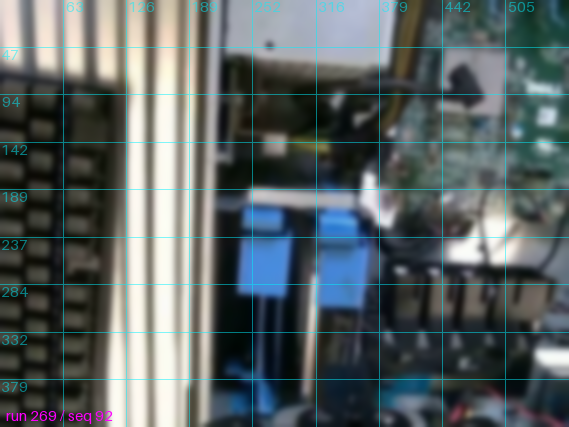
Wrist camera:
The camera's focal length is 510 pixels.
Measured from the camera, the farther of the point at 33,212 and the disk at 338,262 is the point at 33,212.
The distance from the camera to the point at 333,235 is twenty-one centimetres.
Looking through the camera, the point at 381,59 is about nineteen centimetres away.
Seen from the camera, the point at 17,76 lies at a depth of thirty-three centimetres.
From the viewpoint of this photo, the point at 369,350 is twenty-eight centimetres away.
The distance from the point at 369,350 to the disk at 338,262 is nine centimetres.
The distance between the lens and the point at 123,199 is thirty-six centimetres.
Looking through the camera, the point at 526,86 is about thirty-four centimetres away.
